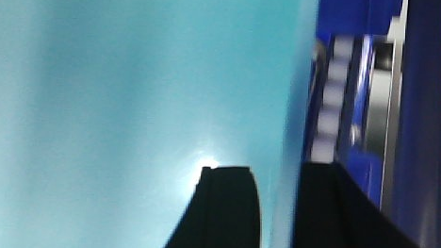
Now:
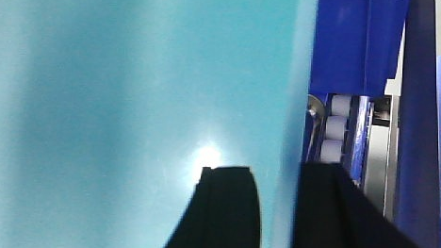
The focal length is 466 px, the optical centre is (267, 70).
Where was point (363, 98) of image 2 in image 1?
[366, 40]
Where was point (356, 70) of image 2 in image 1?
[359, 9]
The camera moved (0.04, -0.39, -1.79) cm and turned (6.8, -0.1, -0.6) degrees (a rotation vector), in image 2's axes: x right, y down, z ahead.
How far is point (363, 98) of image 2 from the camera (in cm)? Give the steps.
Match in image 1: (366, 40)
Lens distortion: small
With the camera's turn undone = (366, 40) rotated by (-6.8, 0.1, 0.6) degrees = (367, 96)
Shift in x = 367 - 363 = 4 px, too small to triangulate
Depth by eye: about 59.4 cm
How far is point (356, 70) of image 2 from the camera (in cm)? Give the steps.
Match in image 1: (359, 9)
Lens distortion: small
With the camera's turn undone = (359, 9) rotated by (-6.8, 0.1, 0.6) degrees = (359, 66)
Shift in y = 66 - 70 = -4 px, too small to triangulate
Depth by eye: about 53.6 cm
